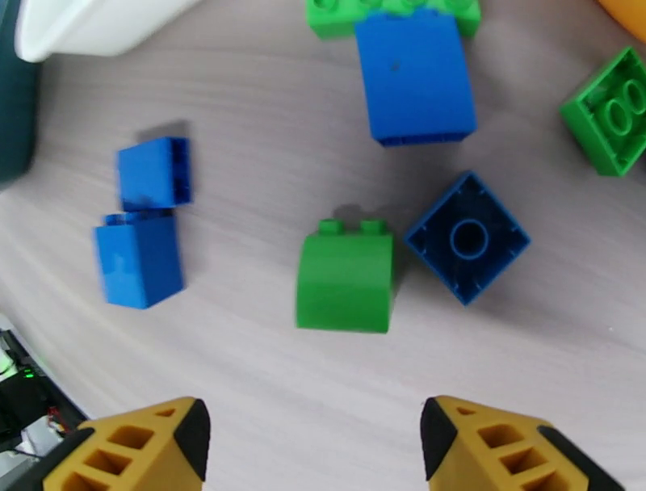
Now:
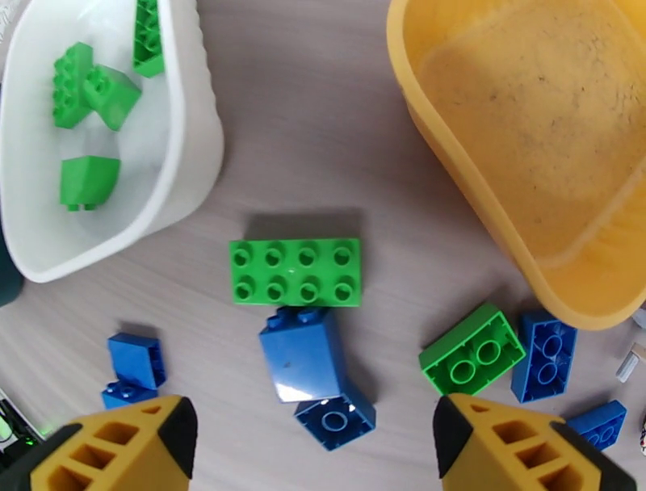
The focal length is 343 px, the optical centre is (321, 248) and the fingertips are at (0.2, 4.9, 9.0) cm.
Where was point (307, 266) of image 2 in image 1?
out of view
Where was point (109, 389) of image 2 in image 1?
[108, 219]
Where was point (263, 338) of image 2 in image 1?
[361, 32]
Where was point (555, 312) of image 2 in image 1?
out of view
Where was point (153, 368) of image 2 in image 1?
[173, 177]
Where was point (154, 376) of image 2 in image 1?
[174, 190]
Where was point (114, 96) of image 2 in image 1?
out of view
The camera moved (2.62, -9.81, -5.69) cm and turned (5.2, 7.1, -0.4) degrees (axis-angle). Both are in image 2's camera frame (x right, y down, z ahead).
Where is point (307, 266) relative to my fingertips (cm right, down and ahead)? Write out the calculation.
In image 1: out of view, so can't triangulate
Estimated depth ≈ 15.2 cm
Right of the camera = (x - centre x) × depth / focal length = (307 - 321) × 15.2 / 343 = -0.6 cm
Down from the camera = (y - centre y) × depth / focal length = (266 - 248) × 15.2 / 343 = 0.8 cm
Offset = (right, down, depth) - fingertips = (-0.6, 0.8, 15.2) - (0.2, 4.9, 9.0) = (-0.8, -4.1, 6.2) cm
Between the fingers? no
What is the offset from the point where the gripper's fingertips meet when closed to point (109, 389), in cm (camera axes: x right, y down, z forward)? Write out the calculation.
In image 1: (108, 219)
Lens distortion: too large to triangulate
Estimated depth ≈ 18.1 cm
Right of the camera ≈ -14.5 cm
Down from the camera ≈ 9.6 cm
Offset = (right, down, depth) - fingertips = (-14.5, 9.6, 18.1) - (0.2, 4.9, 9.0) = (-14.7, 4.7, 9.1) cm
Between the fingers? no
